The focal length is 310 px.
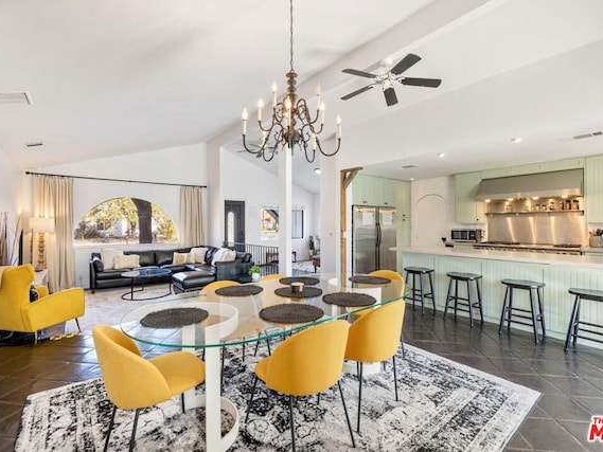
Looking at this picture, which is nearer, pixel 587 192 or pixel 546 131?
pixel 546 131

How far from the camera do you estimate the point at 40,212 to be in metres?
6.10

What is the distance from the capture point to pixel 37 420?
209 centimetres

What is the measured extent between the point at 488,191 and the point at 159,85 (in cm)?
554

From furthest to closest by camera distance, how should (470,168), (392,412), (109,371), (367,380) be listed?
1. (470,168)
2. (367,380)
3. (392,412)
4. (109,371)

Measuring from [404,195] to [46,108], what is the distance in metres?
6.28

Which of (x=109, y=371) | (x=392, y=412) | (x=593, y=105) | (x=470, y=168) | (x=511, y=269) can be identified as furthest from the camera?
(x=470, y=168)

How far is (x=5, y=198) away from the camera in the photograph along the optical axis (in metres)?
4.61

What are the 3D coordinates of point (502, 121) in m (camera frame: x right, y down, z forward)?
(2.42, -1.26, 3.81)

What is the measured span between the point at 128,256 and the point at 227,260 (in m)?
2.17

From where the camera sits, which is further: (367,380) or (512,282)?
(512,282)

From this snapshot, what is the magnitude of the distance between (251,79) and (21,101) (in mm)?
2375

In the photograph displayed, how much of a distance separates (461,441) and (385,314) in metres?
0.84

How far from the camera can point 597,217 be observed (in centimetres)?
475

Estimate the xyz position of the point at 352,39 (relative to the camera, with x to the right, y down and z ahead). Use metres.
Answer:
(0.53, -1.94, 3.28)

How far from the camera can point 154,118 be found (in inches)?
189

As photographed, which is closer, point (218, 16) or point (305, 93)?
point (218, 16)

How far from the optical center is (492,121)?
12.8ft

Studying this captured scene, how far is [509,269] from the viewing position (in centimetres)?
396

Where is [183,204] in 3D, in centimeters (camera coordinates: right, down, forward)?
(-295, -53, 786)

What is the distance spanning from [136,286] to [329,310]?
224 inches

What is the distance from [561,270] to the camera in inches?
139

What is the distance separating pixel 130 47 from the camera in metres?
2.61
